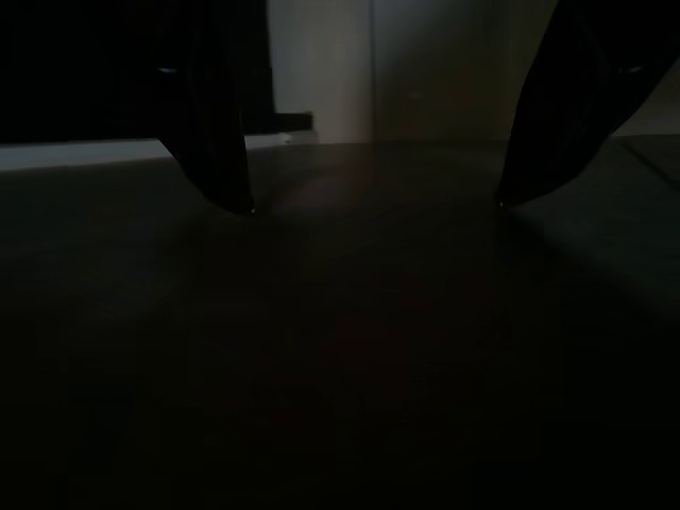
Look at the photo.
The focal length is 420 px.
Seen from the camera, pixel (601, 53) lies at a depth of 7 centimeters.
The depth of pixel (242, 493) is 8 centimeters.
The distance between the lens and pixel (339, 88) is 75 centimeters.
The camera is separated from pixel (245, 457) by 8 centimeters.
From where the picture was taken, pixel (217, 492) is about 8 centimeters away.
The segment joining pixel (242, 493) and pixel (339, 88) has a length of 76 centimeters.
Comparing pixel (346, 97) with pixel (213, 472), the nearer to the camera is pixel (213, 472).
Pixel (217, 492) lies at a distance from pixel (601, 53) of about 10 centimeters.
